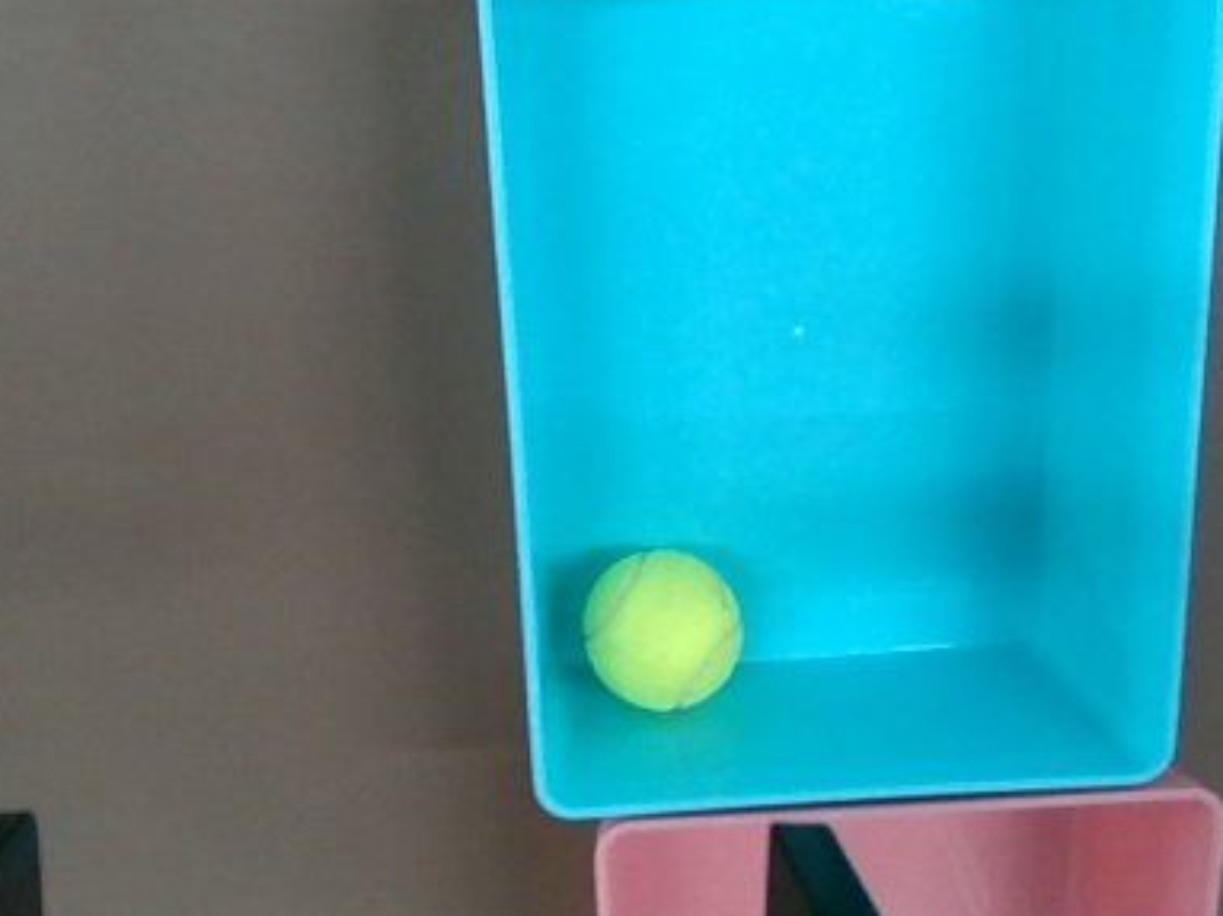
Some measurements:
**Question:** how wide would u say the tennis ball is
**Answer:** ~6.4 cm

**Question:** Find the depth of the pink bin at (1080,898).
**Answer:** ~57.0 cm

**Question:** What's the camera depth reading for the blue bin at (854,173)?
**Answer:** ~50.3 cm

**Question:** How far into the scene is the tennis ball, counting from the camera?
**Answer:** ~49.5 cm

